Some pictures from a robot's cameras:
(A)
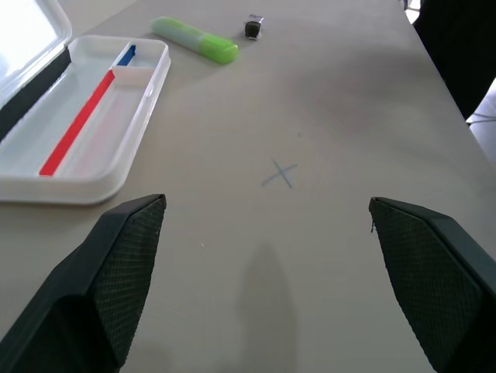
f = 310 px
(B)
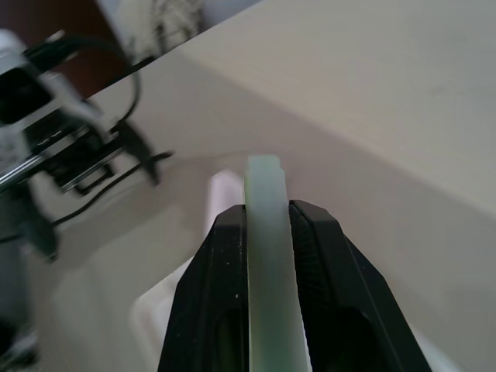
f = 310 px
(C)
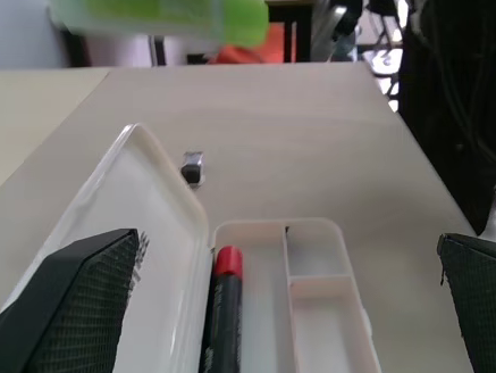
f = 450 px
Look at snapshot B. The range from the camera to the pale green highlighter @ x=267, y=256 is 8.9 cm.
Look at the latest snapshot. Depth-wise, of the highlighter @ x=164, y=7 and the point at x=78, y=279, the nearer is the point at x=78, y=279.
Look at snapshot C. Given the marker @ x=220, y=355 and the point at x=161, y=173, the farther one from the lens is the point at x=161, y=173.
